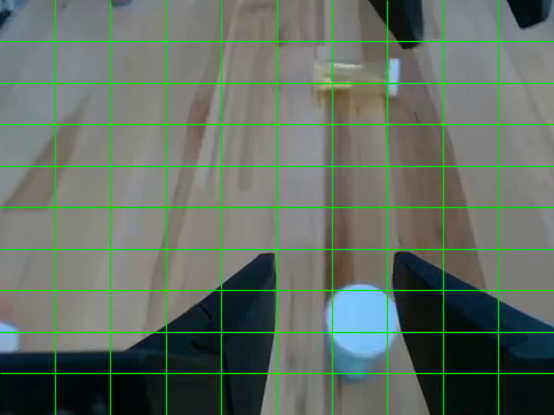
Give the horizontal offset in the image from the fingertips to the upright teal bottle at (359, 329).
1.0 cm right, roughly.
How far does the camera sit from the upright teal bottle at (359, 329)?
About 14.5 cm from the camera.
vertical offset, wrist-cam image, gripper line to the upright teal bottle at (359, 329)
Roughly 4.0 cm down.
